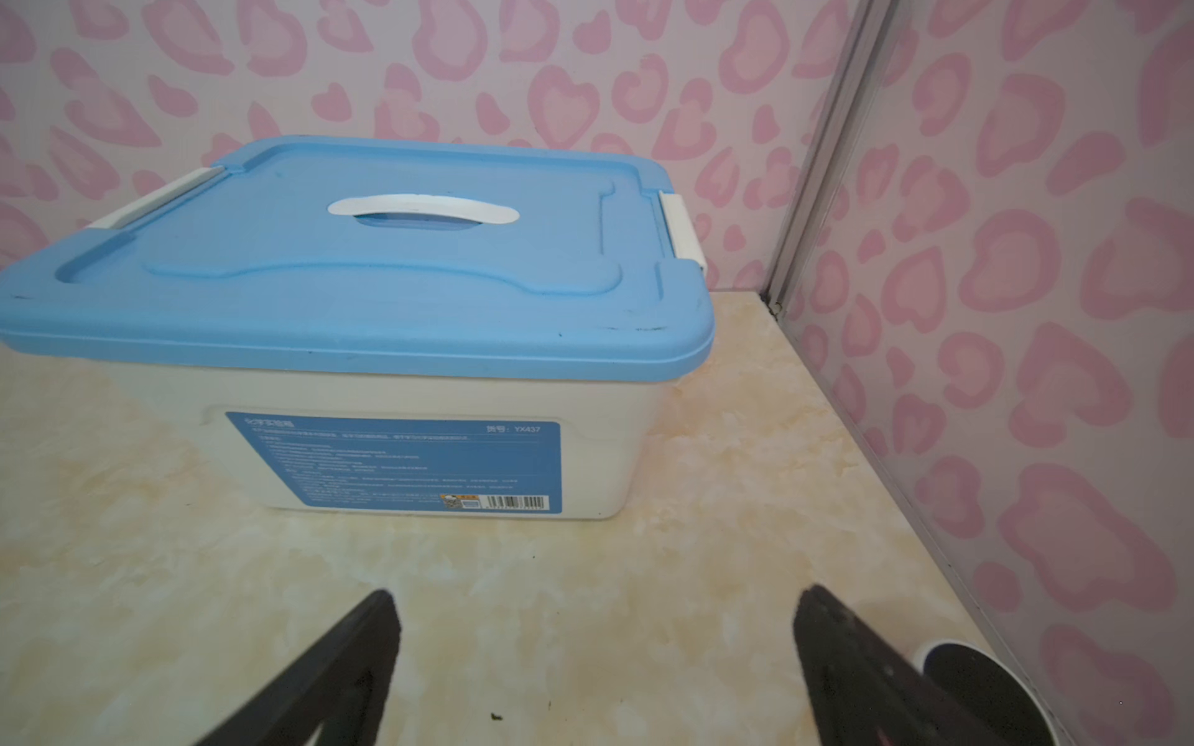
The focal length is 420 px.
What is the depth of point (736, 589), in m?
0.288
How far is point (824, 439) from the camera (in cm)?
38.4
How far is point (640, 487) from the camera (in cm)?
33.7
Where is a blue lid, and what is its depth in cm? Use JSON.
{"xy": [524, 278], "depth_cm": 21.2}
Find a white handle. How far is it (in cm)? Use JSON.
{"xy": [441, 206], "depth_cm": 26.6}
